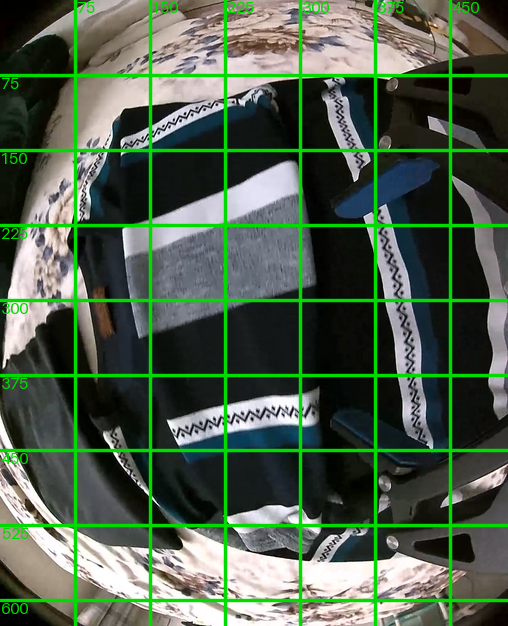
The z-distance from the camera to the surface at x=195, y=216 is 17.9 cm.
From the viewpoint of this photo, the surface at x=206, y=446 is 18.0 cm away.
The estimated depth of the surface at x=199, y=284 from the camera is 17.9 cm.
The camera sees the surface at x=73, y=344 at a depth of 22.4 cm.
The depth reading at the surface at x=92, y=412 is 21.1 cm.
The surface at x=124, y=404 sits 21.2 cm from the camera.
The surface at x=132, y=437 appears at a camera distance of 20.4 cm.
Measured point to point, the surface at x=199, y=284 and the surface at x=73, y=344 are 19.6 cm apart.
